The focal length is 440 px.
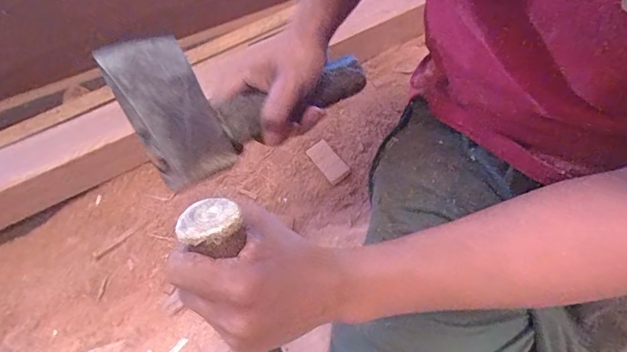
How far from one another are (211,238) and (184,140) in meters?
0.100

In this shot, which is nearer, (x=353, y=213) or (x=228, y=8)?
(x=353, y=213)

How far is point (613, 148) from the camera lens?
324 millimetres

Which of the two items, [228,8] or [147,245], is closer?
[147,245]

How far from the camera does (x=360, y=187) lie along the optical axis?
2.309ft

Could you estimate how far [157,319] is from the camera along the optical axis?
2.027 feet

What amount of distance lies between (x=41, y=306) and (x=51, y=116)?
1.871 feet

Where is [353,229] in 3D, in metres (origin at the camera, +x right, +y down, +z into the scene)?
(0.061, 0.081, 0.662)

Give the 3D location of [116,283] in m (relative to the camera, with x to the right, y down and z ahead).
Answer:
(-0.295, 0.162, 0.657)

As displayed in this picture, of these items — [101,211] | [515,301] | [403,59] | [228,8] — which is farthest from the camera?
[228,8]

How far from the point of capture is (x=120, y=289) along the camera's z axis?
0.652 metres

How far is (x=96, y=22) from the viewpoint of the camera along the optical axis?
1.312 meters

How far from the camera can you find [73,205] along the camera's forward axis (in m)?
0.742

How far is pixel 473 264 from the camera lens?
0.275 m

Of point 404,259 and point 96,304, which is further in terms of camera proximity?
point 96,304

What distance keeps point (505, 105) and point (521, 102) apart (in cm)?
1.3

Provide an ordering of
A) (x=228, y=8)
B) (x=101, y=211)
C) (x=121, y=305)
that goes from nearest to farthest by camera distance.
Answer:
(x=121, y=305) → (x=101, y=211) → (x=228, y=8)

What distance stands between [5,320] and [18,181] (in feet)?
0.674

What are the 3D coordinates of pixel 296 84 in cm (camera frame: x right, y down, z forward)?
(-1.4, -7.6, 36.7)

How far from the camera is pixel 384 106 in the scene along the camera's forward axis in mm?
765

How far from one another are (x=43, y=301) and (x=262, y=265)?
0.549 m

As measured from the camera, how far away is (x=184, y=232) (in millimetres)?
264

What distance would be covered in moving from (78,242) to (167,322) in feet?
0.708
